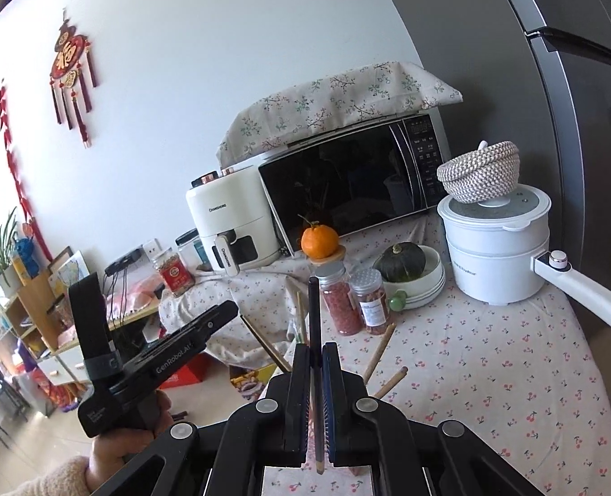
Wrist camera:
### please estimate depth for the surface at (x=422, y=182)
0.638 m

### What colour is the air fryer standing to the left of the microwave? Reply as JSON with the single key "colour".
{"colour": "white"}

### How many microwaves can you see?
Just one microwave.

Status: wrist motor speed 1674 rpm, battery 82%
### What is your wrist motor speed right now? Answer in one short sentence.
My wrist motor speed is 1674 rpm.

### Is it the case that the cherry-print tablecloth at (x=472, y=369) lies farther from the camera than the surface at (x=520, y=92)? Answer yes or no.
No

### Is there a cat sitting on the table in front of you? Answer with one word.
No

